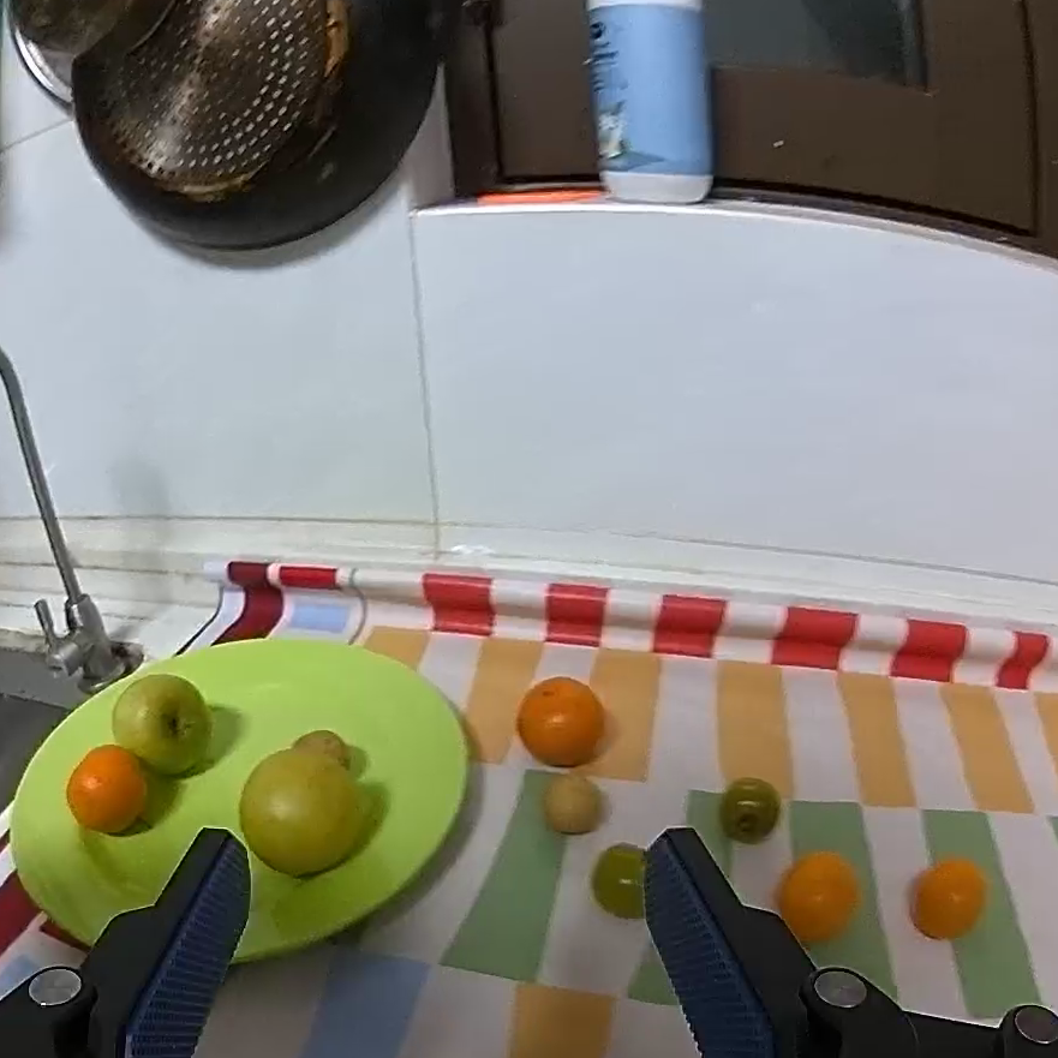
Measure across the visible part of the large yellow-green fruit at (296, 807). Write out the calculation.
Physical span ≈ 5.2 cm
Edges: (257, 764), (345, 861)
Span in pixels = √((345 − 257)² + (861 − 764)²) = 131 px
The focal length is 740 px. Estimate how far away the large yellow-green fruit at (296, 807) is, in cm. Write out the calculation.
Depth = focal length × physical span ÷ span in pixels = 740 × 5.2 ÷ 131 = 29.4 cm
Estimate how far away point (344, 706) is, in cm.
38.2
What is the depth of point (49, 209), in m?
0.384
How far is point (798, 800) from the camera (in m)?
0.309
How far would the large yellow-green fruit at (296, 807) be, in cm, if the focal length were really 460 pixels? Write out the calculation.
Depth = focal length × physical span ÷ span in pixels = 460 × 5.2 ÷ 131 = 18.3 cm
